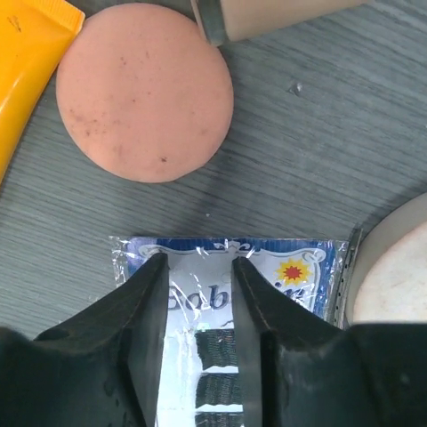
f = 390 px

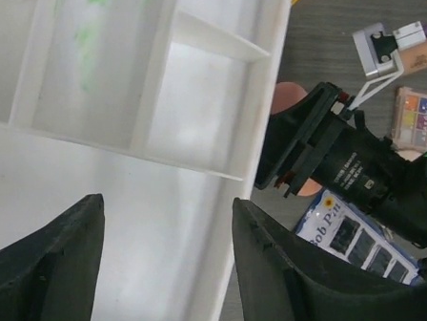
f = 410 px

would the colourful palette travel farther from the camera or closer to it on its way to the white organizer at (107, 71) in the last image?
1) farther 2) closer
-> 2) closer
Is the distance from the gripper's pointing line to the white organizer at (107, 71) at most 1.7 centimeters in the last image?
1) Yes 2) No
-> 2) No
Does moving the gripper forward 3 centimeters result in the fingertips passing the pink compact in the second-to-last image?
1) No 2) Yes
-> 2) Yes
